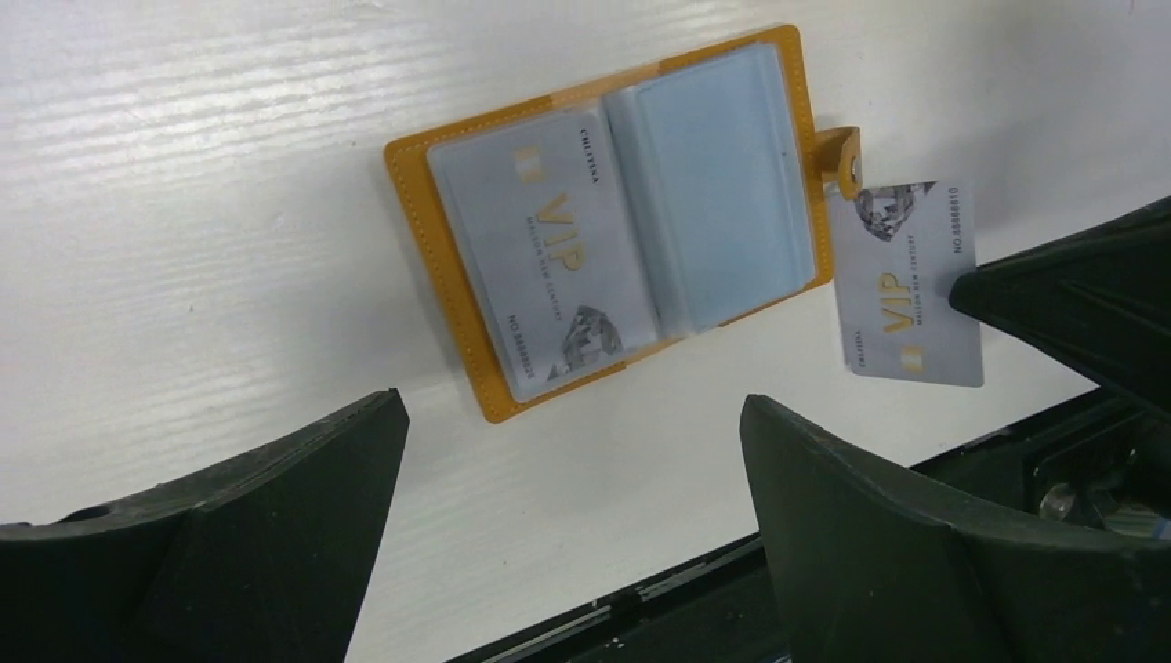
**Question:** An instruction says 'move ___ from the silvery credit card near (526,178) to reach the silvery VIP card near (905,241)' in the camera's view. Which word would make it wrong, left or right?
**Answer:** left

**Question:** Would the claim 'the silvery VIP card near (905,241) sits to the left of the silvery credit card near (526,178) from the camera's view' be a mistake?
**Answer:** yes

